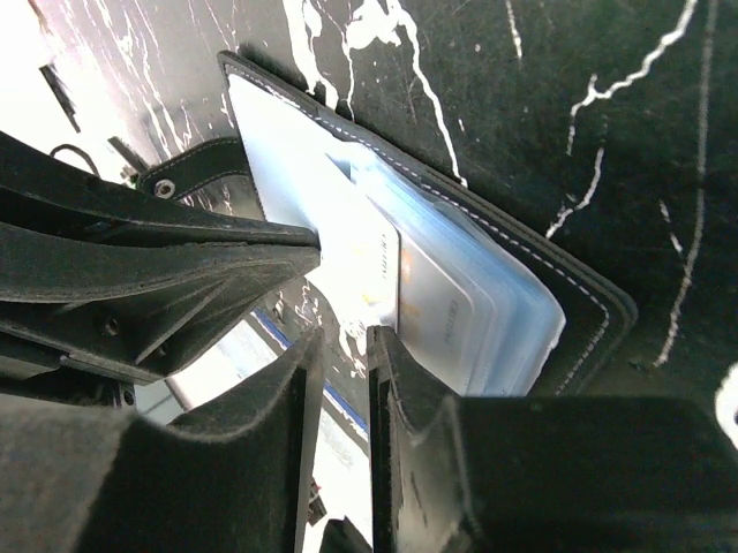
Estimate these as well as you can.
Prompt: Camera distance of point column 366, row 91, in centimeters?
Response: Approx. 11.9 centimeters

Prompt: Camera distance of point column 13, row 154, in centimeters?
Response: Approx. 12.4 centimeters

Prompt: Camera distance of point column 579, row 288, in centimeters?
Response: Approx. 9.3 centimeters

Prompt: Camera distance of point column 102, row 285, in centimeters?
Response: Approx. 12.6 centimeters

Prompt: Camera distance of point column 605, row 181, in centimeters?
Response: Approx. 8.1 centimeters

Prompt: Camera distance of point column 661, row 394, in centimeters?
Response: Approx. 9.8 centimeters

